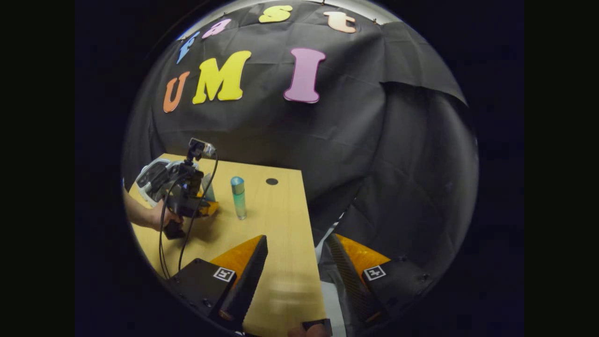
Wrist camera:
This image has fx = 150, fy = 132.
As for the spot at pixel 361,290 and the spot at pixel 322,134, the farther away is the spot at pixel 322,134.
The spot at pixel 211,269 and the spot at pixel 188,95 are 913 millimetres apart.
Comparing the spot at pixel 211,269 with the spot at pixel 188,95, the nearer to the camera is the spot at pixel 211,269.
The distance separating the spot at pixel 361,290 and the spot at pixel 334,106 is roughly 805 millimetres.
